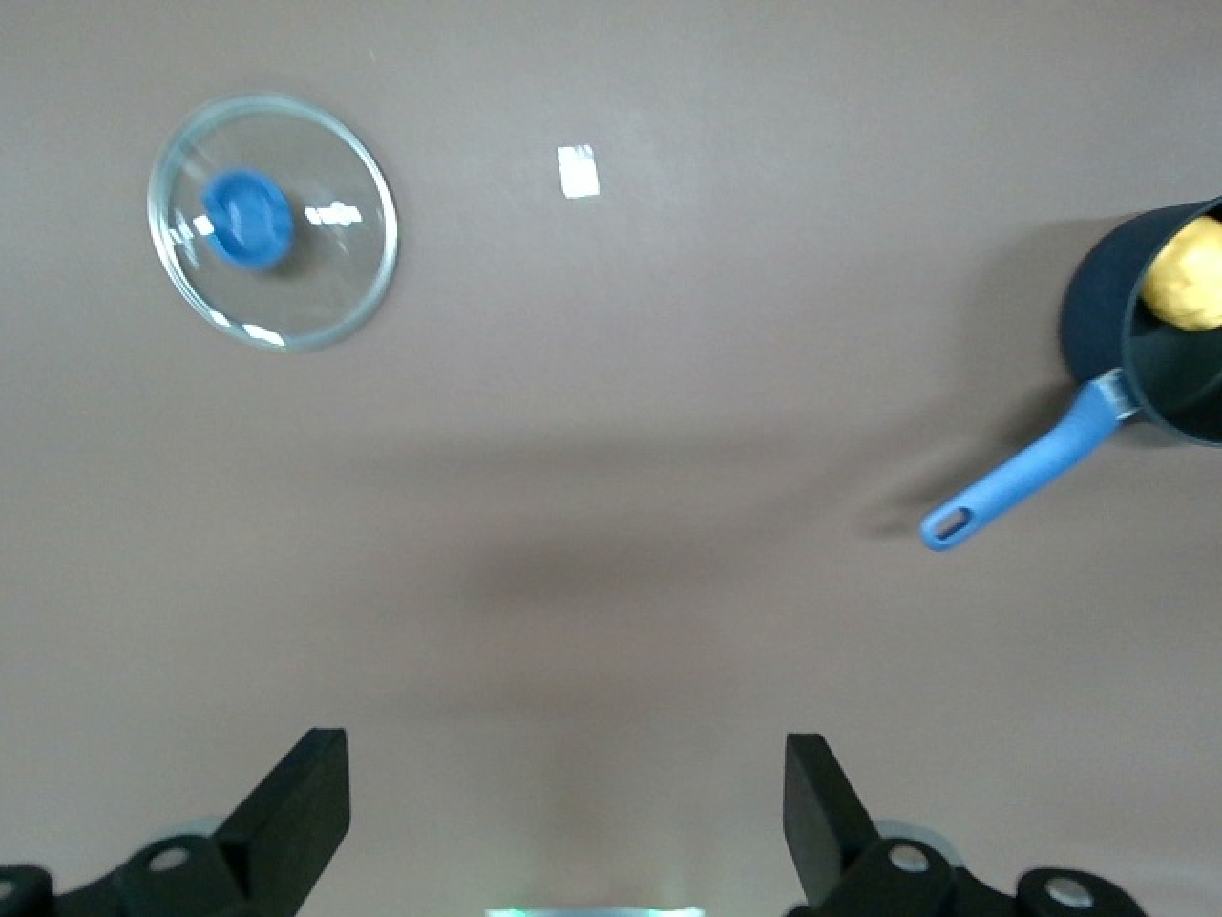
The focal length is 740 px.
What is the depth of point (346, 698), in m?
0.625
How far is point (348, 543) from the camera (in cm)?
59.0
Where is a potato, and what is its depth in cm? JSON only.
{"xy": [1188, 274], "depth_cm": 50.4}
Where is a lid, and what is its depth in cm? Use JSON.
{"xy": [273, 220], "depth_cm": 48.0}
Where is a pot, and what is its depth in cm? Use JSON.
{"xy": [1156, 335], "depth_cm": 55.3}
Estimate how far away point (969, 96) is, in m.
0.519
